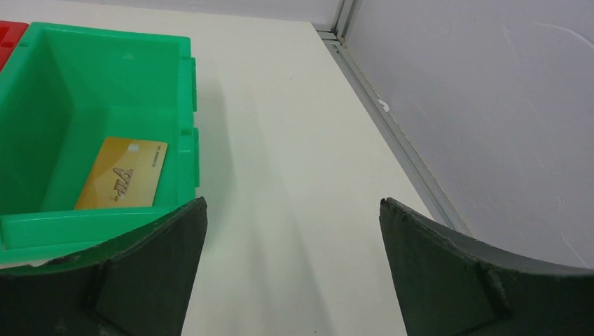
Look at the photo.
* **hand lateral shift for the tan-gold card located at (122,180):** left 14.1 cm
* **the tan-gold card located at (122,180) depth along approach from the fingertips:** 6.9 cm
